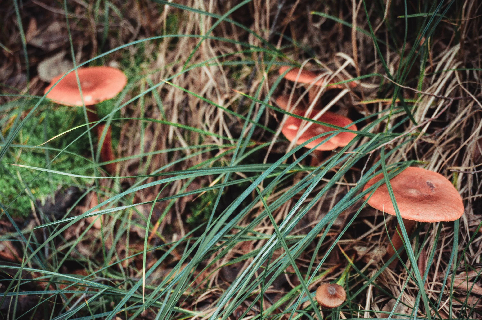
<question>Please check if the mushroom at x=90, y=96's width goes beyond 8.6 cm. (Y/N)</question>
<answer>N.</answer>
<question>Tell me how wide the mushroom stem at x=105, y=143 is. Use cm. Digits only.</question>
<answer>1.0</answer>
<question>Report the longest visible dimension of the mushroom at x=90, y=96. Use cm. Digits only.</question>
<answer>8.4</answer>
<question>What's the distance to the mushroom at x=90, y=96 from the camera position? Use cm. Digits only.</question>
<answer>27.0</answer>
